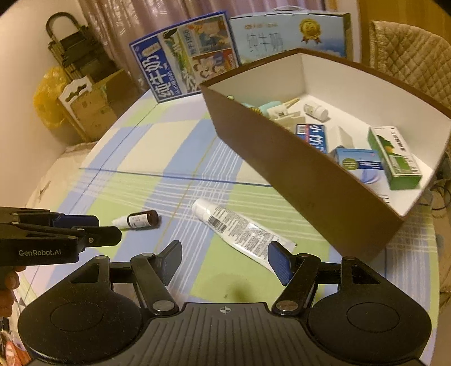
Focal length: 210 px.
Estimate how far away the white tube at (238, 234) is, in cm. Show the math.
Physical size ≈ 4.1 cm
Edge pixels: (232, 247), (248, 217)
Size in the image = √((248 - 232)² + (247 - 217)²) = 34 px
Depth = focal length · physical size / size in the image = 210 · 4.1 / 34 = 25.3 cm
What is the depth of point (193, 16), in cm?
101.5
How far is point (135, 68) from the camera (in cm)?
151.2
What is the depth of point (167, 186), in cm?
35.6
